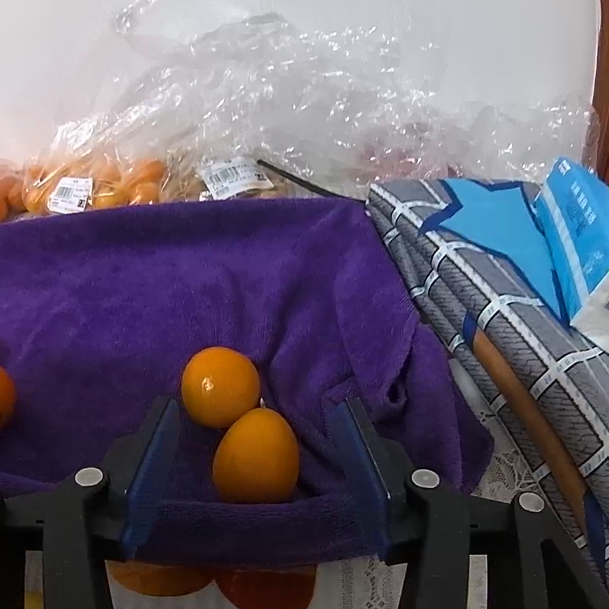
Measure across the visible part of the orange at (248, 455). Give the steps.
Real size ≈ 3.1 cm
Edges: (214, 455), (300, 455)
Size in pixels = 300 - 214 = 86 px
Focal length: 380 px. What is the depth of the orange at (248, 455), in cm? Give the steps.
Depth = focal length · real size / size in pixels = 380 · 3.1 / 86 = 13.7 cm
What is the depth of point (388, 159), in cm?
30.3
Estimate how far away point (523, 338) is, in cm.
13.5
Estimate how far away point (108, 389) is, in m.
0.178
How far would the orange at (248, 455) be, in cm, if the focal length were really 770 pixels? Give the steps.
Depth = focal length · real size / size in pixels = 770 · 3.1 / 86 = 27.8 cm
